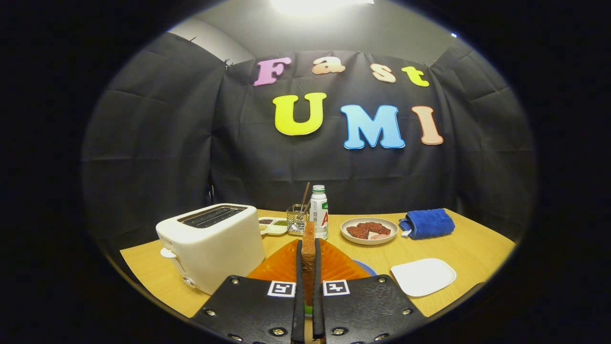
* **the small divided dish located at x=272, y=225 depth estimate:** 57.8 cm
* **depth reading for the white toaster located at x=212, y=243:** 18.0 cm
* **proximity winner the surface at x=211, y=191 vs the orange plate located at x=281, y=265:** The orange plate located at x=281, y=265
* **lens-to-surface at x=414, y=247 distance:** 36.0 cm
